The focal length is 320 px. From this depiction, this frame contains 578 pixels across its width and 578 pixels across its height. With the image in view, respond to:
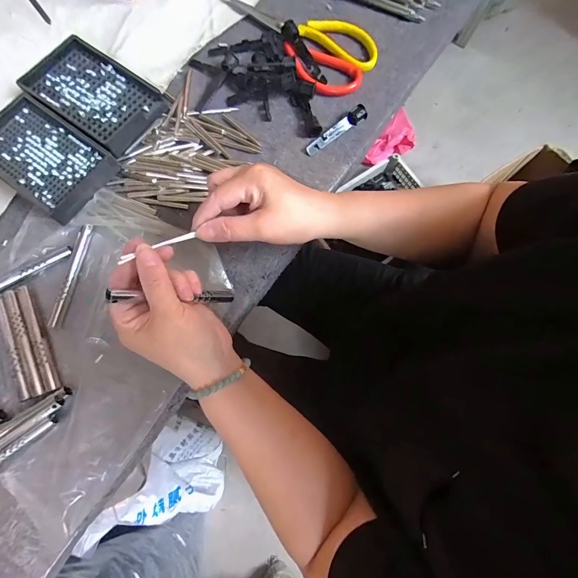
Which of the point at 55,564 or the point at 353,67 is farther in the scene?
the point at 353,67

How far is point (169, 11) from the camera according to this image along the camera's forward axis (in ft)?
1.373

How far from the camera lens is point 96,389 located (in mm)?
302

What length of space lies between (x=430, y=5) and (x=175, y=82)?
358 millimetres

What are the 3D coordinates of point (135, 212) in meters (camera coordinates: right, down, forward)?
(-0.164, -0.082, 0.338)

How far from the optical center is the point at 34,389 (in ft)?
0.971

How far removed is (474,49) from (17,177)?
5.235 ft

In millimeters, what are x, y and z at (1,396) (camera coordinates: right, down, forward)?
(-273, 102, 301)

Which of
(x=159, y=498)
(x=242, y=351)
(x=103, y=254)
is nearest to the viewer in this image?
(x=103, y=254)

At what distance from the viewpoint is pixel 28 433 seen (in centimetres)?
28.6

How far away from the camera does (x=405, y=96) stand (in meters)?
0.405

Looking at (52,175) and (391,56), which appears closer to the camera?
(52,175)

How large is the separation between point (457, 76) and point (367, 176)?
68.2cm

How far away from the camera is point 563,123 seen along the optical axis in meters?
1.301

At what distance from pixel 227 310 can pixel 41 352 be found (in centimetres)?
18.1

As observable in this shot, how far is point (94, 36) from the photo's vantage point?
1.301 ft

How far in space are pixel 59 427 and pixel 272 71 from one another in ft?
1.438

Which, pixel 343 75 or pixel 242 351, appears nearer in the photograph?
pixel 343 75

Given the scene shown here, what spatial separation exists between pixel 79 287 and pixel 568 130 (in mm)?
1789

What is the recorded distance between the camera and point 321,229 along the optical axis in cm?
27.4

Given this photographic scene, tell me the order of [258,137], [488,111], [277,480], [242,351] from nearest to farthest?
[277,480] < [258,137] < [242,351] < [488,111]

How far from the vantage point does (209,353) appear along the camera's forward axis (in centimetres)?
25.1

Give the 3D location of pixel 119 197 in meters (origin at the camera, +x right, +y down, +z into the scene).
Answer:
(-0.183, -0.099, 0.341)
